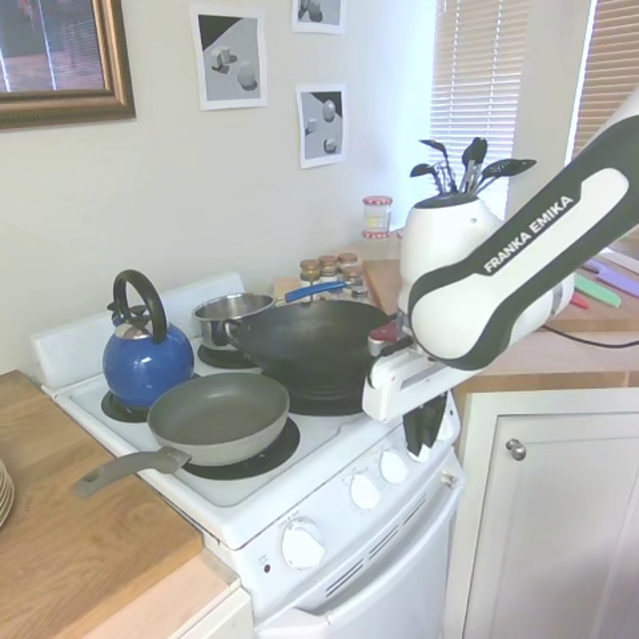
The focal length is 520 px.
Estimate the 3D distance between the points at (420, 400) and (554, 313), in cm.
19.5
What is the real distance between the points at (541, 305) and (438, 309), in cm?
10.1
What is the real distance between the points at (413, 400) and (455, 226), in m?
0.220
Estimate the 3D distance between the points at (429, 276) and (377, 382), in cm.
17.3
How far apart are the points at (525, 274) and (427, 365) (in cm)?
24.3
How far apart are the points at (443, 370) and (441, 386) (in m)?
0.023
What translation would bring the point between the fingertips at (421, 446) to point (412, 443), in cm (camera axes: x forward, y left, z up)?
-0.3, 1.4, 0.4
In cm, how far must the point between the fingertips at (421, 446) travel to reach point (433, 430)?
3.5
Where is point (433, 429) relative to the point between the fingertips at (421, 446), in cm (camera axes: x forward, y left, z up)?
-2.2, -0.9, 2.9
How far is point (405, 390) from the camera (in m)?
0.626
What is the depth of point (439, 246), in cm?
55.1
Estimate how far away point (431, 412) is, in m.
0.693
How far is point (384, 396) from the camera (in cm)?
60.9
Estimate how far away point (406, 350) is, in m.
0.623
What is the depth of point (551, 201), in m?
0.384
